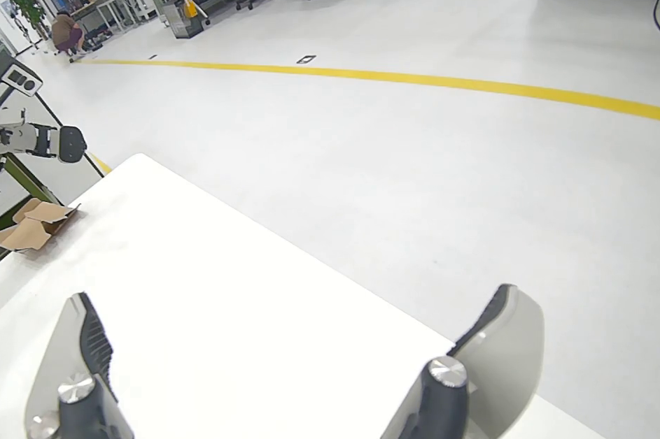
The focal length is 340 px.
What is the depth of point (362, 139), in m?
1.572
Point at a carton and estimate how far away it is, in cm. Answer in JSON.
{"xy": [39, 220], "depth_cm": 65.8}
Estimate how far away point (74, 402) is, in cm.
7.3
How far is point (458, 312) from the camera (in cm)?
93.5
